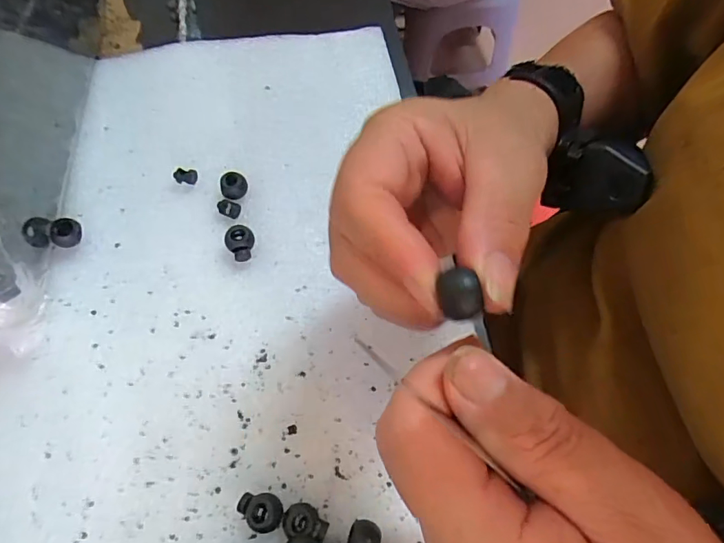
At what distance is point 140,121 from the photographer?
296 mm

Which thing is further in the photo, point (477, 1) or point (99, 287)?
point (477, 1)

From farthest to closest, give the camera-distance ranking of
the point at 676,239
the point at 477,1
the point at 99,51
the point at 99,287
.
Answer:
the point at 477,1 → the point at 99,51 → the point at 99,287 → the point at 676,239

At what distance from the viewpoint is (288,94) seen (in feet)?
1.021

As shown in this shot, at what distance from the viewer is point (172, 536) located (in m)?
0.208

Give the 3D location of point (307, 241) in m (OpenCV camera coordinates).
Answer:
(-0.031, -0.017, 0.269)

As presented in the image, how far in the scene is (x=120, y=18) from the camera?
0.349 m

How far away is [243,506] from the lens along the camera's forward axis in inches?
8.19

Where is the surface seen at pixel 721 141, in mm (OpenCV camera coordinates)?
(141, -51, 185)

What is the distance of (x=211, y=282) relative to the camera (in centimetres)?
25.6

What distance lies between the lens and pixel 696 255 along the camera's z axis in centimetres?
18.9

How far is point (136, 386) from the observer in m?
0.234

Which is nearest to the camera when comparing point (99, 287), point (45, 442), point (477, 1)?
point (45, 442)

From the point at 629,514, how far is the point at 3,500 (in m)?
0.249

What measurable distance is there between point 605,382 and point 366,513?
12.8cm

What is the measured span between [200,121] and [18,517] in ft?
0.746

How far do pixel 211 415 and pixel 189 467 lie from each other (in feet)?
0.080

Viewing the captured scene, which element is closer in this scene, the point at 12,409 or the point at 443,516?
the point at 443,516

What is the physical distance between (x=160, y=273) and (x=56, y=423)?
0.283 ft

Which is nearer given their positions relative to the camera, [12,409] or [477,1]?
[12,409]

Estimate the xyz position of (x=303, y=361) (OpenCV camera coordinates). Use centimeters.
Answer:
(-3.0, 4.6, 24.1)

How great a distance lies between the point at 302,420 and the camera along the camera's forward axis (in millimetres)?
230

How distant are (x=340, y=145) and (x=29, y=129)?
0.166 meters
